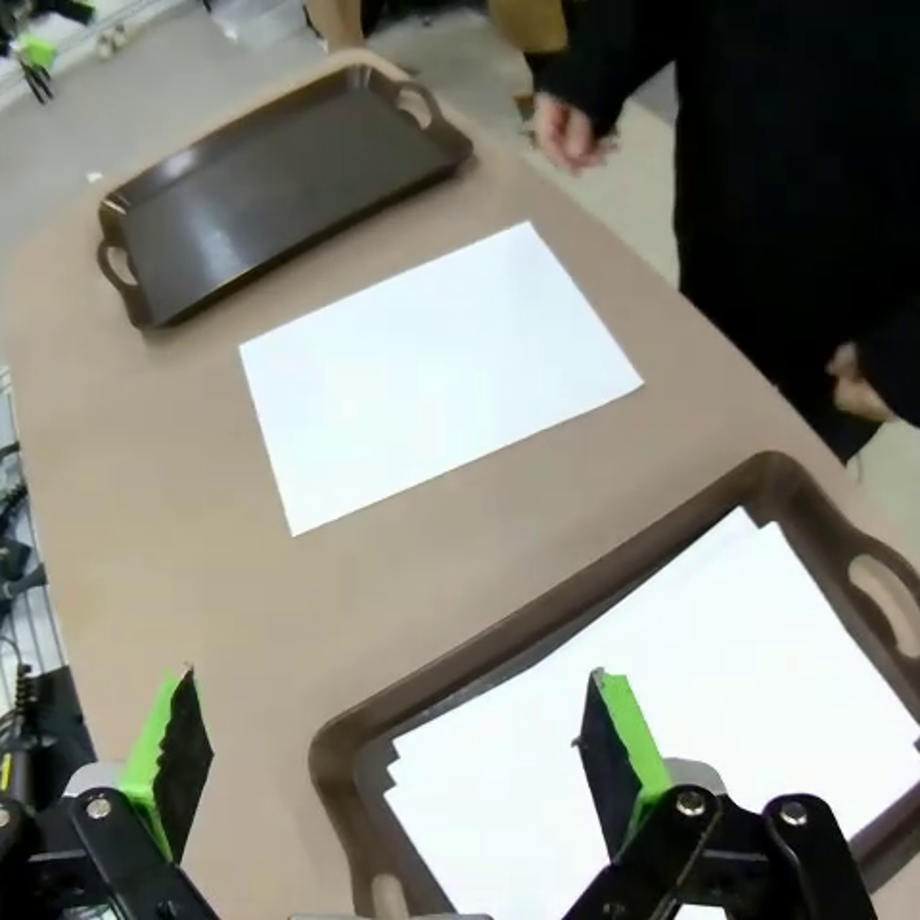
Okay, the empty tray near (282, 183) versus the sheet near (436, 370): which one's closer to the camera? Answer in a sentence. Looking at the empty tray near (282, 183) and the sheet near (436, 370), what sits nearer the lens is the sheet.
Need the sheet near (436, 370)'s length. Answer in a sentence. The physical length of the sheet near (436, 370) comes to roughly 30 centimetres.
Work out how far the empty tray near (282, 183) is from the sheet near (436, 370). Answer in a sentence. The Euclidean distance from the empty tray near (282, 183) to the sheet near (436, 370) measures 33 centimetres.
